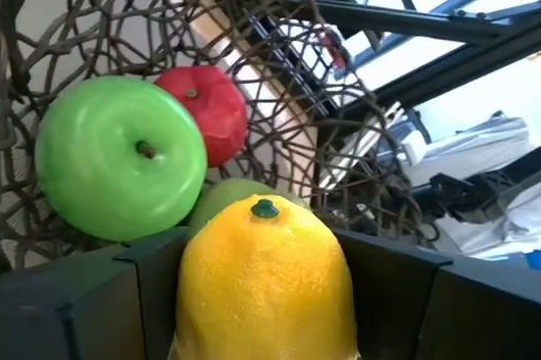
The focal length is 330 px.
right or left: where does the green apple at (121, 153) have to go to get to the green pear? right
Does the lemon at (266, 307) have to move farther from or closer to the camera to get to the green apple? farther
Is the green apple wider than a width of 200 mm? No
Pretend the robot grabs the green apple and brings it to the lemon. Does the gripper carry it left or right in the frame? right
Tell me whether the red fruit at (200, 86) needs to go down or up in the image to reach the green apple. down
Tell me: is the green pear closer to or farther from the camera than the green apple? farther
